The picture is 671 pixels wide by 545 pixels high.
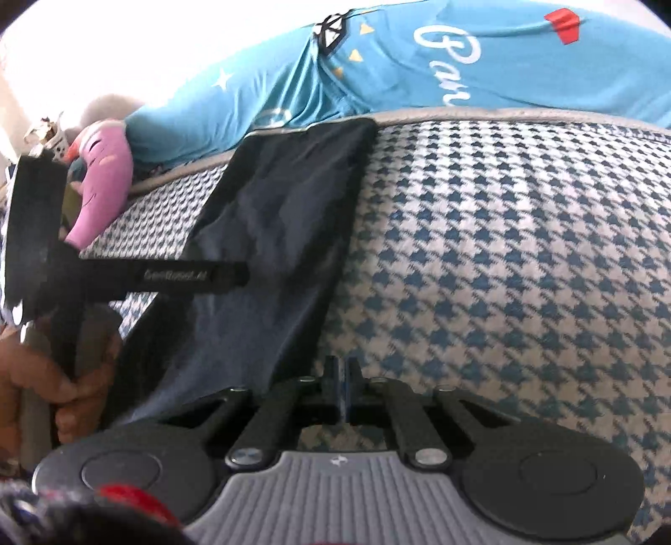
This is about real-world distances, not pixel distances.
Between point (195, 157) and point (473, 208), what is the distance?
51.5 cm

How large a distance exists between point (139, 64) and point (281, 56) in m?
0.42

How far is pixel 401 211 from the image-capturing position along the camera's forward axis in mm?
264

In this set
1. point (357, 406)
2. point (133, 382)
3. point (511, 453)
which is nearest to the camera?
point (511, 453)

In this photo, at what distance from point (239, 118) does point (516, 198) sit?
0.44 metres

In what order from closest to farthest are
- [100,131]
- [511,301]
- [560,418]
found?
[560,418], [511,301], [100,131]

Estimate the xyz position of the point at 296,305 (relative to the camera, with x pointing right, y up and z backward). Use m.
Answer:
(-0.031, -0.011, -0.234)

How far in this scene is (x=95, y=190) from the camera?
1.459 feet

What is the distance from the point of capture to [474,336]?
0.593ft

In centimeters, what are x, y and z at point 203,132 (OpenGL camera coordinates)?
(-24.9, 29.4, -48.8)

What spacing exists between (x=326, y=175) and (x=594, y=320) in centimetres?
26.0

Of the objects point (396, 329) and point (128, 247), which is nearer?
point (396, 329)

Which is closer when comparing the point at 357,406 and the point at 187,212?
the point at 357,406

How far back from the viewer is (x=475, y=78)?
30.8cm

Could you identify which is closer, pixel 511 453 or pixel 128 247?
pixel 511 453

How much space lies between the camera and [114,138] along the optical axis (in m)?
0.48

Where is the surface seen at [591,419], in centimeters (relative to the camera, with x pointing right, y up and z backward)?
(14.2, -7.1, -12.0)

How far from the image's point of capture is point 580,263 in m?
0.18

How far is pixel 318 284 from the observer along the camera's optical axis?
9.32 inches

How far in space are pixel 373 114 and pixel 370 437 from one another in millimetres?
391

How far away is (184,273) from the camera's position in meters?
0.15

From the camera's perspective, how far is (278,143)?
0.36 m

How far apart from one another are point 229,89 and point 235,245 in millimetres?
337
